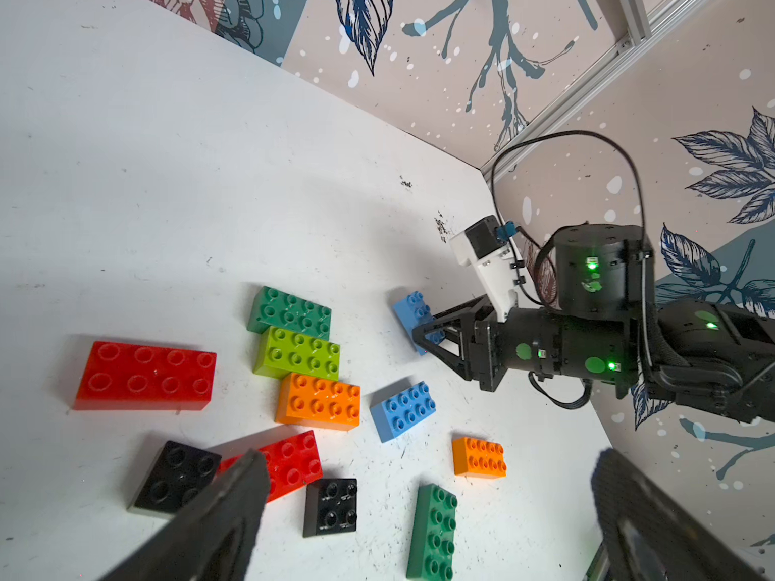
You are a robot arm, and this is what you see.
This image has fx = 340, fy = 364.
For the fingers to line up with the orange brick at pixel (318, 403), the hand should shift 8.7 centimeters to the left.
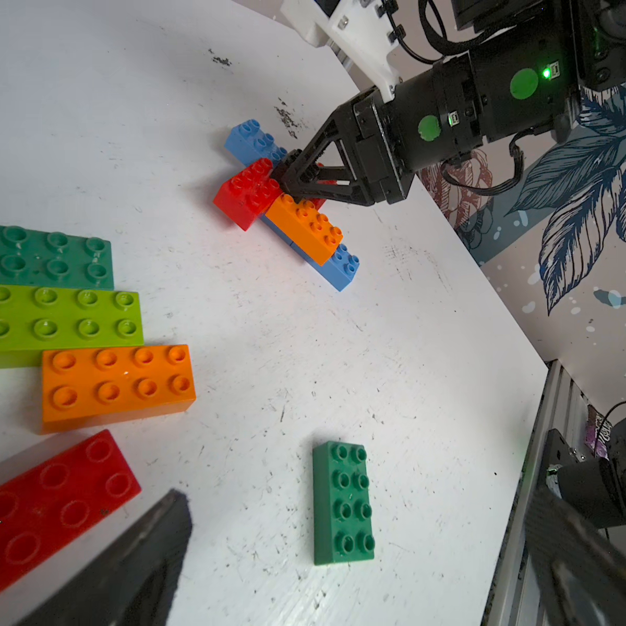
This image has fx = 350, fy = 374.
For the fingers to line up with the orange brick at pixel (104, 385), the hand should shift 11.9 centimeters to the left.
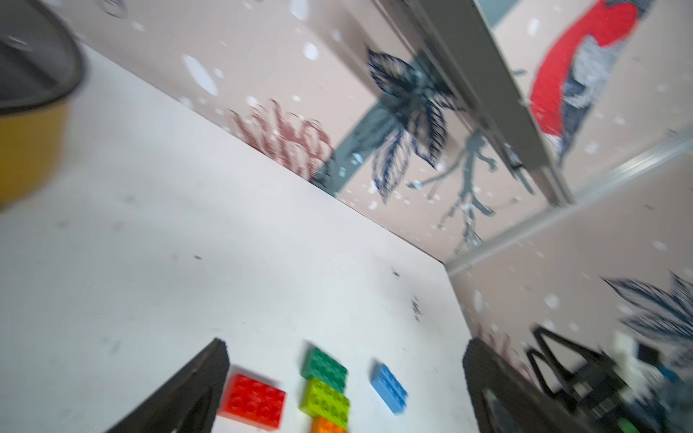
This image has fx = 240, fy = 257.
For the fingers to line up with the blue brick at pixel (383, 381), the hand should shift 6.2 centimeters to the right.
